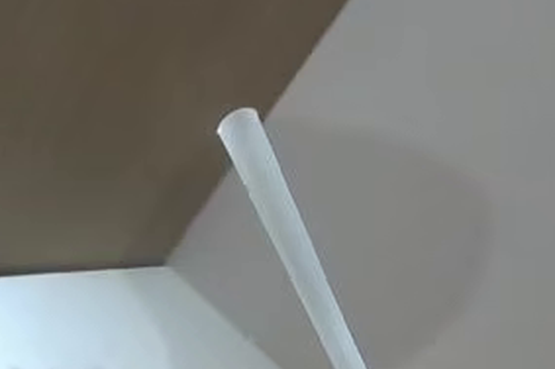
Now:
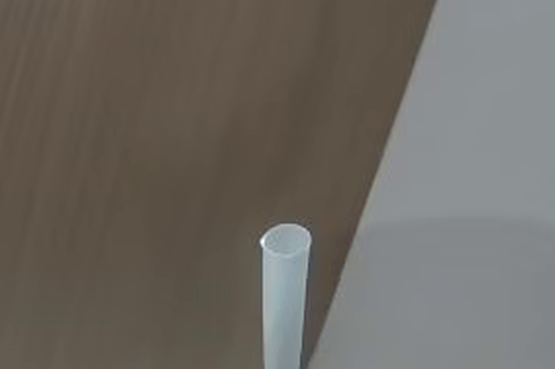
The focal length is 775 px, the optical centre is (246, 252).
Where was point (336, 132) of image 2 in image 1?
[278, 4]
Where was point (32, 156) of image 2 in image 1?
out of view
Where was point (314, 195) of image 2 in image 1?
[238, 61]
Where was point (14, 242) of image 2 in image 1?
out of view
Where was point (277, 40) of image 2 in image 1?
out of view
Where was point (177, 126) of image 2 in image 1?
out of view
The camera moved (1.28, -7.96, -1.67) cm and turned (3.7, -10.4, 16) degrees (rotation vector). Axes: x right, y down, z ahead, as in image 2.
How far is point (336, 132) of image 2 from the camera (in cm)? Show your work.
Same point in image 1: (278, 4)
Lens distortion: small
Corrected for the turn = (278, 4) rotated by (-3.7, 10.4, -16) degrees = (354, 35)
Parallax in y = 35 − 132 = -97 px
Pixels from centre = 35 − 252 = -217 px
Depth = (focal length × move down − pixels from centre × move ahead) / parallax = (775 × (-7.96) − (-217) × (-1.67)) / (-97) = (-6169 − 362.39) / (-97) = -6531.39 / (-97) = 67.3 cm
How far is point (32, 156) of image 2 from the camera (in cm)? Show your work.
Same point in image 1: out of view, so can't triangulate
Depth by eye ≈ 39.4 cm
